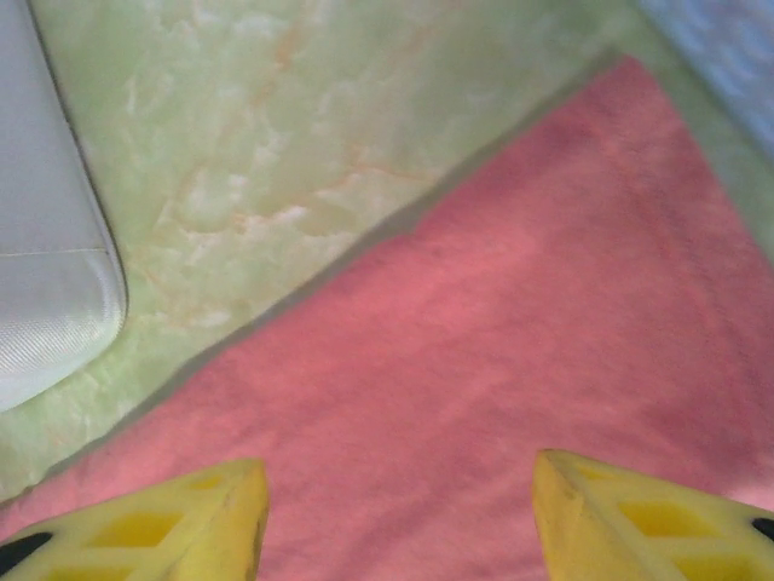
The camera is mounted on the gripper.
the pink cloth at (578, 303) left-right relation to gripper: Right.
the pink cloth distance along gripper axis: 6.8 cm.
